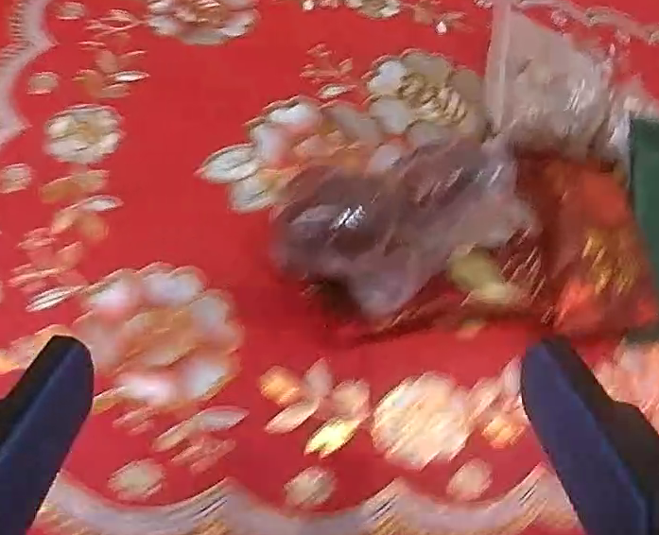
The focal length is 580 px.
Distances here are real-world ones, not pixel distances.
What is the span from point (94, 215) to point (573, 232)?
0.557ft

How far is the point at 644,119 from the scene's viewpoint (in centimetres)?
21.3

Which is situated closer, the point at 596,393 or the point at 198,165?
the point at 596,393

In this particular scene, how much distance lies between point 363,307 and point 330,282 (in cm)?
1.4

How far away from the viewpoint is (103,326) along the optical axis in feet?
0.554

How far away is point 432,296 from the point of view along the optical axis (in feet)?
0.615

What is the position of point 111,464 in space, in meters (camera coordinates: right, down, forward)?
(-0.062, 0.059, 0.153)

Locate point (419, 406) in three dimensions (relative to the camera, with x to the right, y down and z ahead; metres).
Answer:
(0.029, 0.045, 0.182)

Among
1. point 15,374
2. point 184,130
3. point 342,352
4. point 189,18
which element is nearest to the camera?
point 15,374

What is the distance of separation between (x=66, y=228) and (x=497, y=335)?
0.499 ft

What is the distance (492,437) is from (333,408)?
0.055 metres

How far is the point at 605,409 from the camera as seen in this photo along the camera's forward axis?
89mm

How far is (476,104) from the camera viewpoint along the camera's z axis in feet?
0.806

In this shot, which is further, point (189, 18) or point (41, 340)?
point (189, 18)

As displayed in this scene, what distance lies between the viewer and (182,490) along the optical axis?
15.5 centimetres

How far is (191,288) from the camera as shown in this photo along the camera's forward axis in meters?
0.181

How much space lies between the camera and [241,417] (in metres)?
0.168

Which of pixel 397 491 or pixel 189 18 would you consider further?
pixel 189 18

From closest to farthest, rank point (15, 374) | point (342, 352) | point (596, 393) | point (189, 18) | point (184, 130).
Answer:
point (596, 393) < point (15, 374) < point (342, 352) < point (184, 130) < point (189, 18)

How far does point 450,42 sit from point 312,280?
0.479 ft

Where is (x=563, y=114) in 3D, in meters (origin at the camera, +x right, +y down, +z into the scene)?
(0.094, -0.059, 0.214)

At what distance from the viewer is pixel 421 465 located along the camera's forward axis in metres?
0.174

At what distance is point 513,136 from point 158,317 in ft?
0.478
